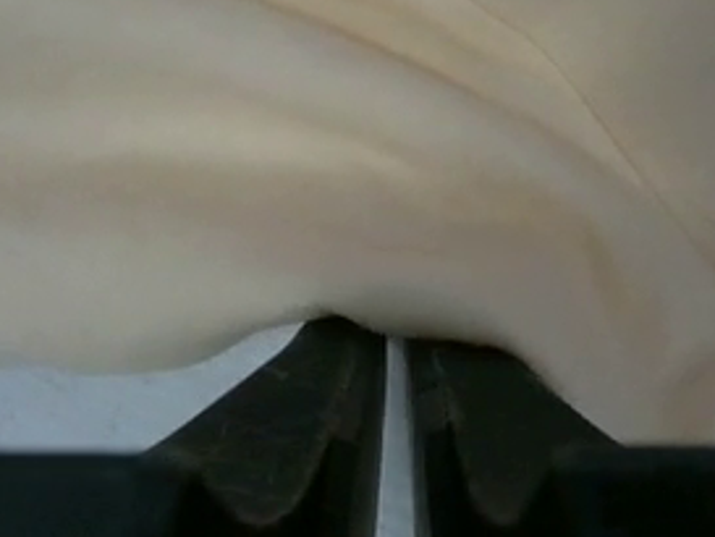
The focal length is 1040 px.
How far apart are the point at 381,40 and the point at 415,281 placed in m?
0.032

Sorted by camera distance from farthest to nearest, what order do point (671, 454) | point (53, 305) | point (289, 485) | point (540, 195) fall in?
point (53, 305) → point (540, 195) → point (289, 485) → point (671, 454)

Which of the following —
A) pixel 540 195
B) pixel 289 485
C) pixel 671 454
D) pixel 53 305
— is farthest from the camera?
pixel 53 305

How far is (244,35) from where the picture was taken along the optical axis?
0.139 meters

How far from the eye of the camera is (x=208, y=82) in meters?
0.143

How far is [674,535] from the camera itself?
3.3 cm

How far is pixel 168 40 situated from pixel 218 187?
0.022 metres

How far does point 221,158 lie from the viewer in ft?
0.478

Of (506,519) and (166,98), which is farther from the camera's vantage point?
(166,98)

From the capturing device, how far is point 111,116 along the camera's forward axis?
0.148 m

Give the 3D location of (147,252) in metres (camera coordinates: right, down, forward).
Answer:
(-0.030, -0.003, 0.151)

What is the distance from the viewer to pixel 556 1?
131mm

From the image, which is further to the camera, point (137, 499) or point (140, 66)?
point (140, 66)

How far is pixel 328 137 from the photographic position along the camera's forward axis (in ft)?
0.462

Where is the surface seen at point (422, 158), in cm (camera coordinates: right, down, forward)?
(0.9, -1.5, 13.8)

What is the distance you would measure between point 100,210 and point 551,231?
0.065 m

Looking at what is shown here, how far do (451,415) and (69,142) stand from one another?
8.4 cm

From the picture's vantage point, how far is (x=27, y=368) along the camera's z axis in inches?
6.93

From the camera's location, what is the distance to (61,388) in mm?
177

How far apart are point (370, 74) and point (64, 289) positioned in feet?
0.188

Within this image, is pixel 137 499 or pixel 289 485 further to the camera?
pixel 289 485

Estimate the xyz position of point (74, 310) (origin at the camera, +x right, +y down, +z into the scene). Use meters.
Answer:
(-0.042, 0.006, 0.158)
